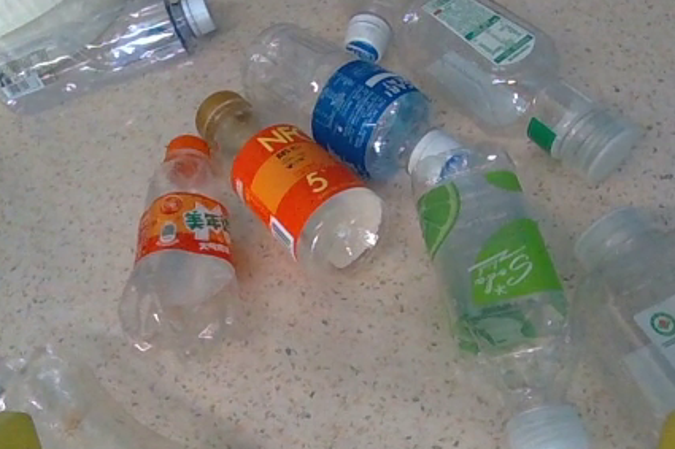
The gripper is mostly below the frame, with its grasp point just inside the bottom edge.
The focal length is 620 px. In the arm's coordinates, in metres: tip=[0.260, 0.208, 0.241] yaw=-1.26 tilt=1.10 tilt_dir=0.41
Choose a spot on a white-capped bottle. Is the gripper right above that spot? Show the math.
White-capped bottle: pixel (485, 59)
Where the gripper would land: below the picture
Gap right in the picture ≈ 0.054 m
Gap up in the picture ≈ 0.263 m
Picture right, in the arm's axes = (cos(yaw), sin(yaw)) = (cos(-1.26), sin(-1.26)) = (0.306, -0.952)
Picture up, in the arm's axes = (-sin(yaw), cos(yaw)) = (0.952, 0.306)
Move = gap right × picture right + gap up × picture up = 0.054 × (0.306, -0.952) + 0.263 × (0.952, 0.306) = (0.267, 0.029) m
Goal = tip + move = (0.260, 0.208) + (0.267, 0.029) = (0.527, 0.237) m
Distance to move = √(0.267² + 0.029²) = 0.269 m
Lined up (within 0.02 m)? 0.269 ≥ 0.02, so no
